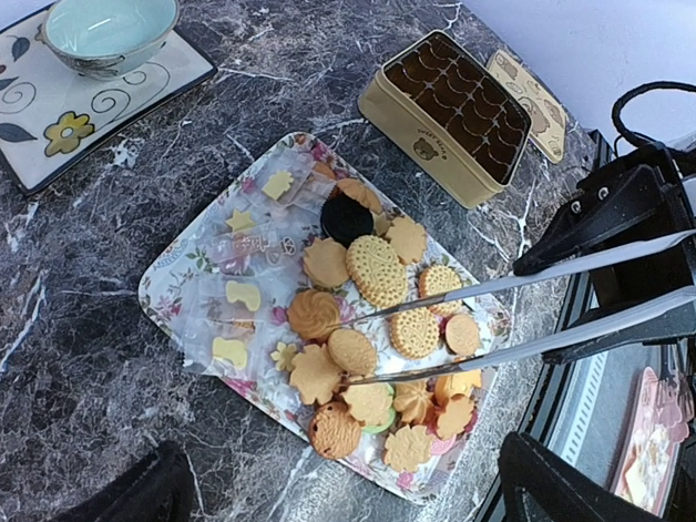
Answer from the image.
In camera coordinates, pixel (397, 481) has a depth of 11.0 inches.
The estimated depth of pixel (92, 338) from the camera is 8.8 inches.
In the real scene, pixel (510, 494) and pixel (115, 262) are separated by 10.9 inches, point to point.
The distance separating pixel (92, 338) and pixel (397, 481) is roughly 10.3 inches.
distance from pixel (37, 391) to pixel (553, 88) is roughly 37.6 inches
Comparing pixel (115, 262) with pixel (510, 494), the object at greater depth is pixel (115, 262).
Pixel (280, 32) has a depth from the camera of 15.3 inches.
